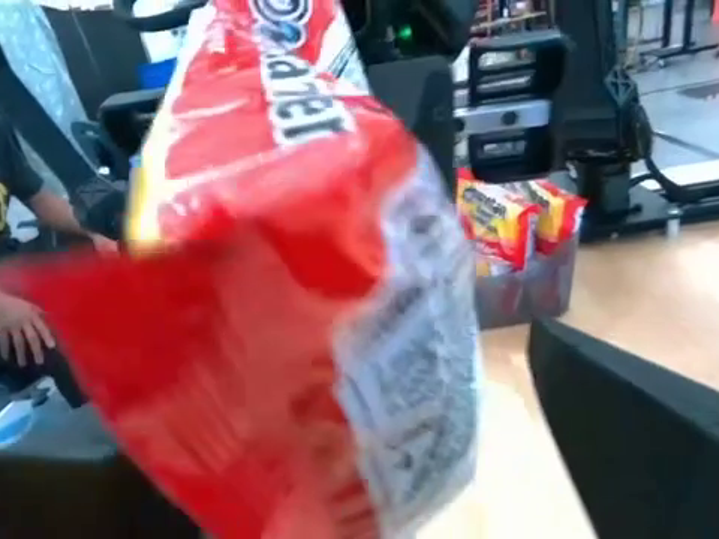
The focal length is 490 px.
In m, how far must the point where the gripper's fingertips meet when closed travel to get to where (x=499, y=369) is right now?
0.33

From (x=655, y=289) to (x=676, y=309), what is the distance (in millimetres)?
35

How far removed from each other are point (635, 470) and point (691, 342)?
390mm

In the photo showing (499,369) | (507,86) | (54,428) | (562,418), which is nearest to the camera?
(54,428)

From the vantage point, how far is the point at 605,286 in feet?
1.62

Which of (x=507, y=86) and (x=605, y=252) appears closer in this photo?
(x=507, y=86)

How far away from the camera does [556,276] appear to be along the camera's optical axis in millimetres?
449

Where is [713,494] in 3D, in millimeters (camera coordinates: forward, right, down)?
(63, 45, 28)

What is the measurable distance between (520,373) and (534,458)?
3.46 inches

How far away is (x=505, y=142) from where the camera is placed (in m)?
0.21

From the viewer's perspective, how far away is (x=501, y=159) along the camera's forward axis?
0.21 meters

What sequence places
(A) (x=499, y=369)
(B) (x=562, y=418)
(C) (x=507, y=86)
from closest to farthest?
(B) (x=562, y=418)
(C) (x=507, y=86)
(A) (x=499, y=369)

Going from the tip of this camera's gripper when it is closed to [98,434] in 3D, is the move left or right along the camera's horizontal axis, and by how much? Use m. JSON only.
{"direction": "left", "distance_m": 0.037}

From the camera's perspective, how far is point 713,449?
0.06 m

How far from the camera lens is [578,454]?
9.0 centimetres

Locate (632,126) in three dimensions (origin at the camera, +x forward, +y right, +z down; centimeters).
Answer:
(52.8, 28.9, -15.2)

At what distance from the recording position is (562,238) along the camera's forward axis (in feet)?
1.44

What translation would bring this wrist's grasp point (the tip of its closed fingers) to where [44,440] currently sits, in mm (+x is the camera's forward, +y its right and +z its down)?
(-52, -43, 3)

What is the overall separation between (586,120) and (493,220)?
168mm

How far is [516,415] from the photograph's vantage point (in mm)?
361

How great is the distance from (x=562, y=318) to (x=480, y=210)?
12.5 cm

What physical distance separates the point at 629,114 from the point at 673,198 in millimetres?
136

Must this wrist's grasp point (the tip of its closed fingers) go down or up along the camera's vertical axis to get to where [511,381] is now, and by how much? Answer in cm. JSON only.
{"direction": "down", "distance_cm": 7.1}

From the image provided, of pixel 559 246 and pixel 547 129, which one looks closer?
pixel 547 129

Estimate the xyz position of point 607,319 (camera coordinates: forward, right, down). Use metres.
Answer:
(0.445, 0.221, 0.045)

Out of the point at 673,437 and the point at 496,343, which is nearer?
the point at 673,437

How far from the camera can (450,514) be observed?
0.30 metres
